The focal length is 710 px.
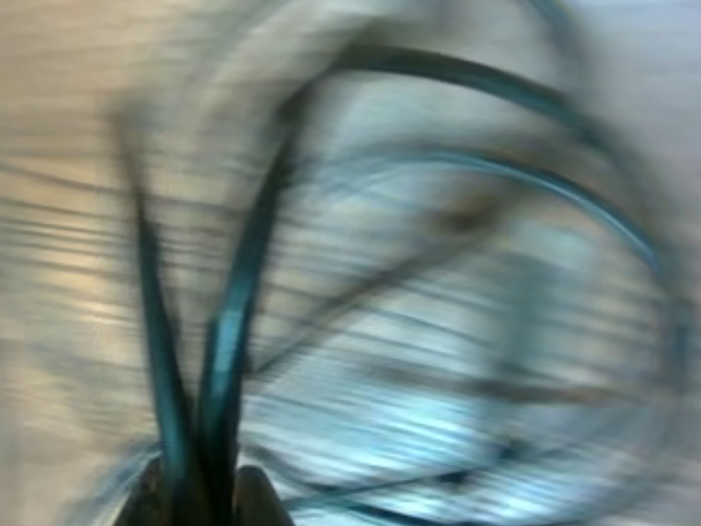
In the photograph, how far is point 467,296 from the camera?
215 mm

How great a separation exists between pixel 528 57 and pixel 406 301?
7.6cm

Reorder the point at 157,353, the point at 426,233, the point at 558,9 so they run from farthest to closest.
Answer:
the point at 157,353
the point at 426,233
the point at 558,9

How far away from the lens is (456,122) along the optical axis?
0.20 m

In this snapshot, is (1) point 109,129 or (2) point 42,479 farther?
(2) point 42,479

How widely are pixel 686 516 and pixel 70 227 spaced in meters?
0.21

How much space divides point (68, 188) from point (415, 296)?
0.408ft

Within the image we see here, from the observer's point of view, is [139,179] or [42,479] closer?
[139,179]

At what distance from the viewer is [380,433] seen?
23.5cm

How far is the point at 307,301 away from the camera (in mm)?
227

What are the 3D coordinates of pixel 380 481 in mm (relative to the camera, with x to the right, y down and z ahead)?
(9, 72, 240)

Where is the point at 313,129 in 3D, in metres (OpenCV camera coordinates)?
(-0.012, -0.040, 0.211)

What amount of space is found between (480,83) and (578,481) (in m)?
0.12

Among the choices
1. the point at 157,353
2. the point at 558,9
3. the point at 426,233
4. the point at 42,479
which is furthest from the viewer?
the point at 42,479

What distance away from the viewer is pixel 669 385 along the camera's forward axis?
0.690 feet

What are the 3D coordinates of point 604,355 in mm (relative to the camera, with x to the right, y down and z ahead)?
(69, 25, 212)

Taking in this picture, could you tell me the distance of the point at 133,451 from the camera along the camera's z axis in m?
0.26

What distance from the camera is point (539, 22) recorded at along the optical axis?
0.624 feet

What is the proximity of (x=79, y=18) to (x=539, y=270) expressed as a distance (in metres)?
0.16

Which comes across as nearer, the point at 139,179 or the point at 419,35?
the point at 419,35

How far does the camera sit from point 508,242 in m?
0.21

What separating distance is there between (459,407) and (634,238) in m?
0.07

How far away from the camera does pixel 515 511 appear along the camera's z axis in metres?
0.23
